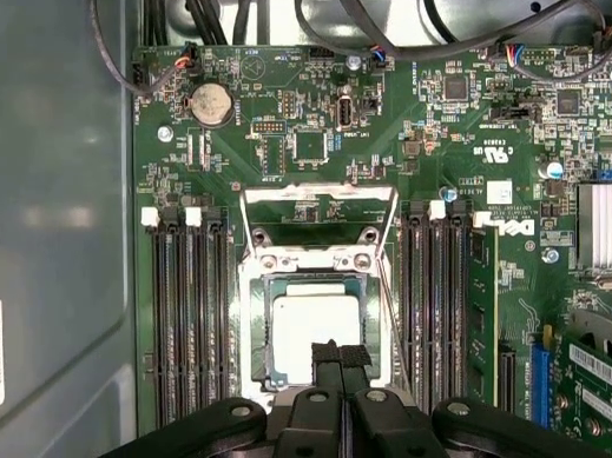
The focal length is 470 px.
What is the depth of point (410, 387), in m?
0.236
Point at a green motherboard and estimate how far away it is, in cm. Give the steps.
Pixel: (495, 158)
Endpoints: (134, 250), (605, 252)
Size in pixels = √((605 − 134)² + (252 − 250)²) = 471 px
True size ≈ 23.4 cm
Distance from the camera = focal length × true size / size in pixels = 470 × 23.4 / 471 = 23.4 cm
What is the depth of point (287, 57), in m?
0.235
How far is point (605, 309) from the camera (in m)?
0.240
